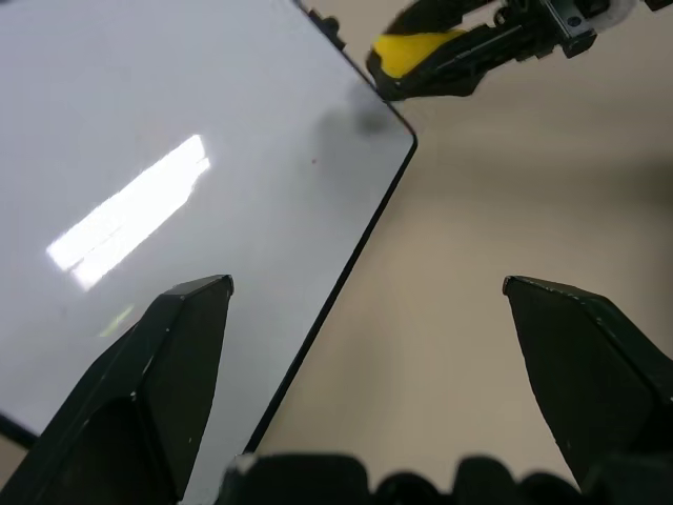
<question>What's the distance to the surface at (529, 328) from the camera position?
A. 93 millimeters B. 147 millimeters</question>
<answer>A</answer>
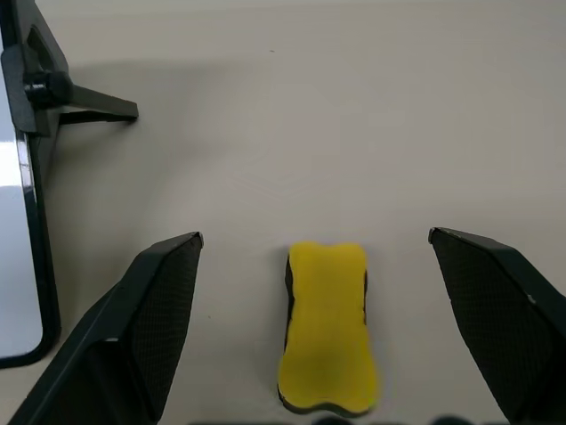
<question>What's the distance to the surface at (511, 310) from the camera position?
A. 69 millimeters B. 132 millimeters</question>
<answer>A</answer>
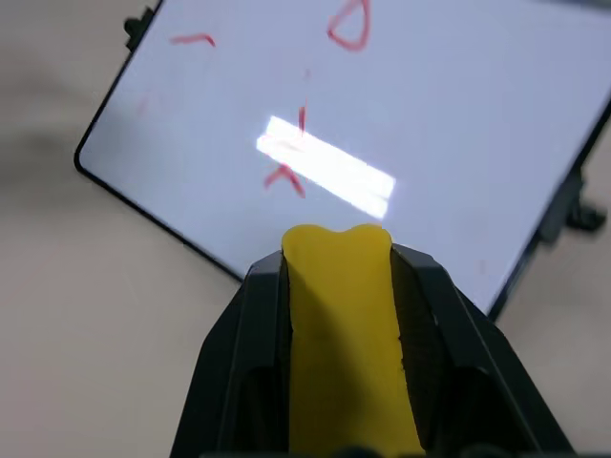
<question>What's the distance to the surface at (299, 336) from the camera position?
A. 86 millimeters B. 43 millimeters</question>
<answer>A</answer>
